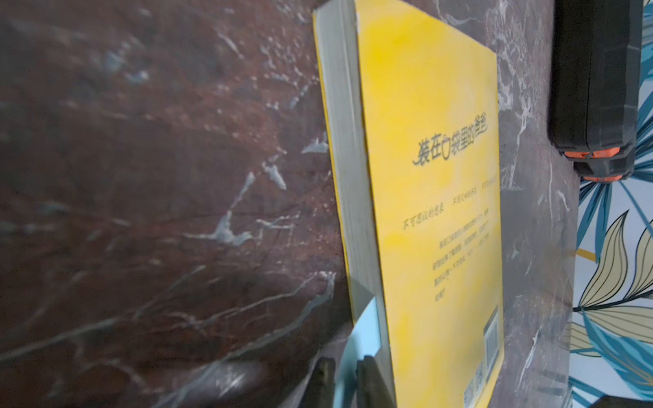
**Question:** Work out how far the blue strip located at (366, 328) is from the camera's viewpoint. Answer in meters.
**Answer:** 0.097 m.

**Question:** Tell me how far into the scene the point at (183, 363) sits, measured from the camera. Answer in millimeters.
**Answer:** 73 mm.

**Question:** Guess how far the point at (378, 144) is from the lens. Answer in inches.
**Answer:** 3.6 in.

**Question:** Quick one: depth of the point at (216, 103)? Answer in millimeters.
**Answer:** 77 mm.

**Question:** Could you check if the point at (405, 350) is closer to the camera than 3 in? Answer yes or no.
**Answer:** No.

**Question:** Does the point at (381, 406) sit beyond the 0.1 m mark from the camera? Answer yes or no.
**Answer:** No.

